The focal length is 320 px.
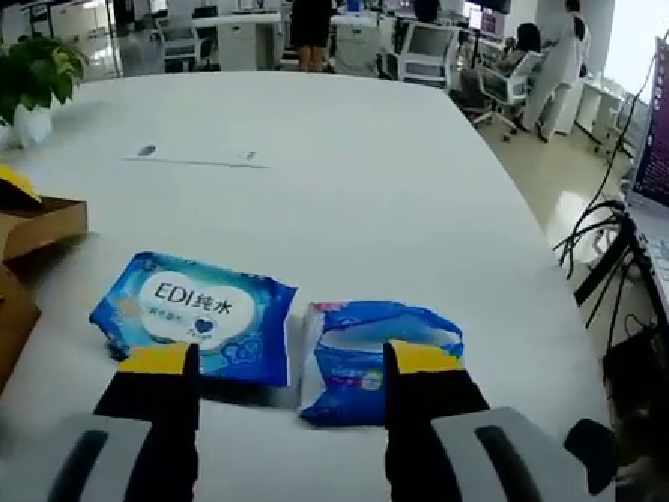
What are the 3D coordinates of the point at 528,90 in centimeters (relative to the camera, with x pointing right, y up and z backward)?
(203.0, 148.2, -245.2)

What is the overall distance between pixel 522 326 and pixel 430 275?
0.129 metres

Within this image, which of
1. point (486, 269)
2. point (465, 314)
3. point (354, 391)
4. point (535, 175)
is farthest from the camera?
point (535, 175)

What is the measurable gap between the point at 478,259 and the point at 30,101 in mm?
944

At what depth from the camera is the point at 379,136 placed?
1.960 ft

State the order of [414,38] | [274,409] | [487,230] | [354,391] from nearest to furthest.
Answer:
[354,391]
[274,409]
[487,230]
[414,38]

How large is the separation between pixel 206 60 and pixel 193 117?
2.923 metres

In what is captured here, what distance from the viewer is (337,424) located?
23.3cm

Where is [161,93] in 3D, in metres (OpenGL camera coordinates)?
(-0.497, 0.451, -0.737)

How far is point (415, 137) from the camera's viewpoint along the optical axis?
61.2 centimetres

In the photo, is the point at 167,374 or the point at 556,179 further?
the point at 556,179

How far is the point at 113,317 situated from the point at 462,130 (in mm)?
751

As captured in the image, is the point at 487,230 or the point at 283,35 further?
the point at 283,35

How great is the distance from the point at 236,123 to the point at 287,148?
0.160 meters

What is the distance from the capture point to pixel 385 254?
0.373 m

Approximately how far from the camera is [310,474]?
0.201m

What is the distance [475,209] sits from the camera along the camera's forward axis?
17.84 inches

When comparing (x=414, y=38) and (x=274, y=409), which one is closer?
(x=274, y=409)

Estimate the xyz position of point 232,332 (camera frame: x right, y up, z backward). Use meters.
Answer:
(-0.082, -0.070, -0.246)

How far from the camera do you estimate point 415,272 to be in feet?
1.169

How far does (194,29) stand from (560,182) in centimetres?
378.3

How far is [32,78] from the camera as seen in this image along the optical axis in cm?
39.2

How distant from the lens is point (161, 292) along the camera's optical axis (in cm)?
25.9
